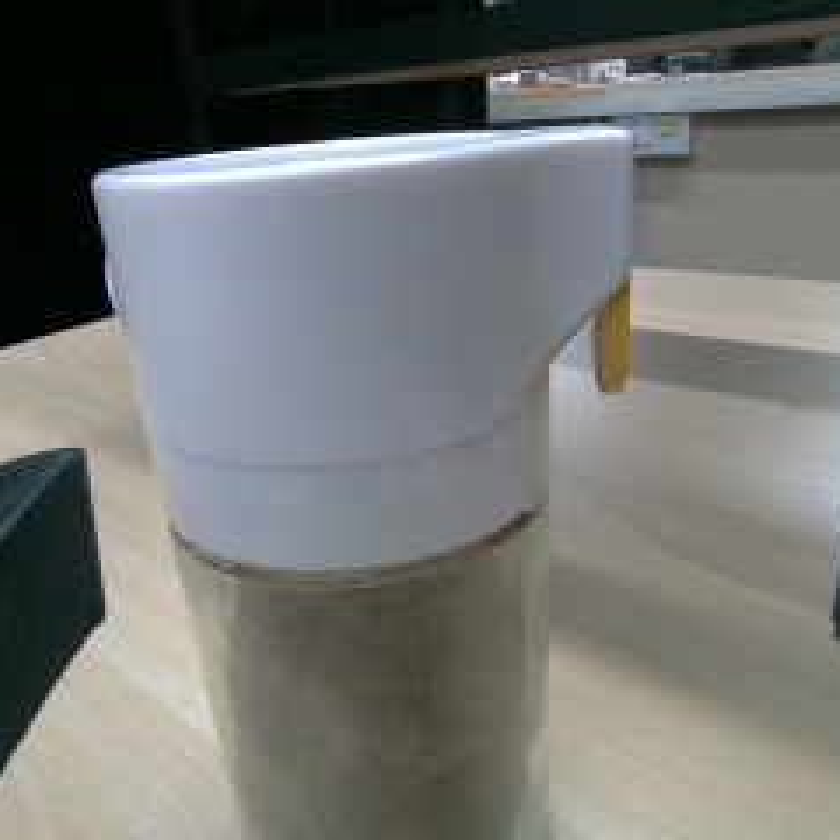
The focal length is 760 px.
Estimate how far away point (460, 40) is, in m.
0.317
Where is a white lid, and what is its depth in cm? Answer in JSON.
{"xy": [362, 281], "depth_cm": 8.9}
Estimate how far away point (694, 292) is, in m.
0.600
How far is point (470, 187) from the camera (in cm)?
8.7
